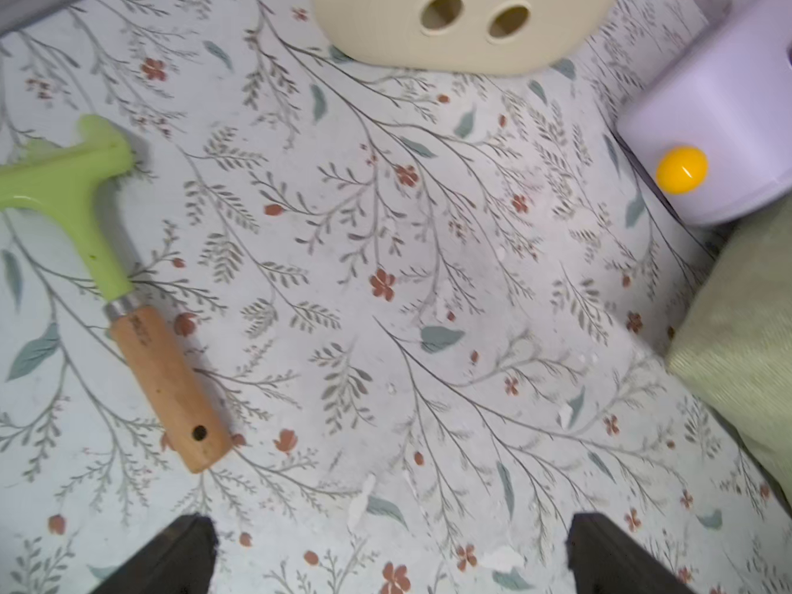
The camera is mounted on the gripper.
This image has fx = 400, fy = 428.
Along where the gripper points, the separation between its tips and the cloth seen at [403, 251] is 184mm.
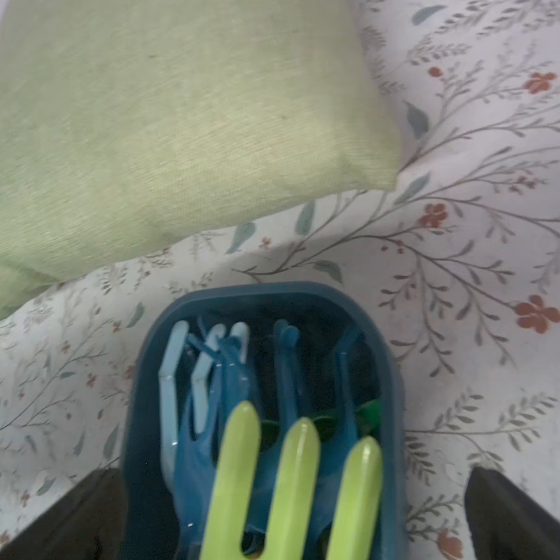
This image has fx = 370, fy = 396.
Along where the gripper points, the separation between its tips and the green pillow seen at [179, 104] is 158mm.
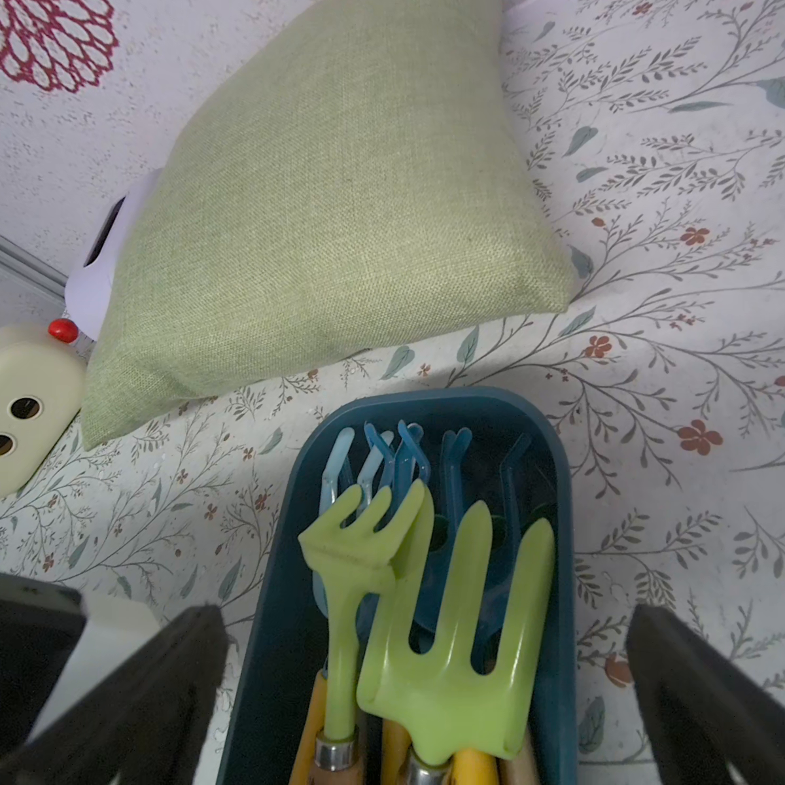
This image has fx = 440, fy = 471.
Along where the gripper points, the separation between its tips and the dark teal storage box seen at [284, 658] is 88mm.
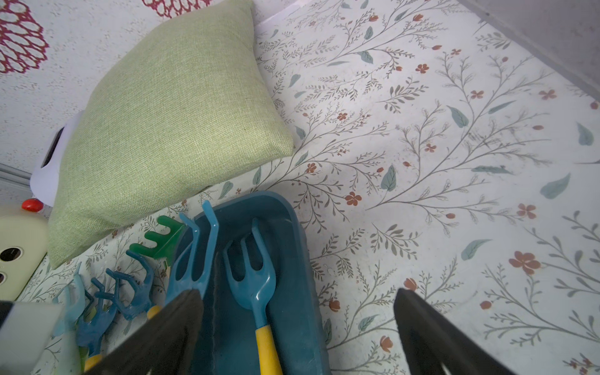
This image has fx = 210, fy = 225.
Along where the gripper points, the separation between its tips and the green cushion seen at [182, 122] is 206mm.
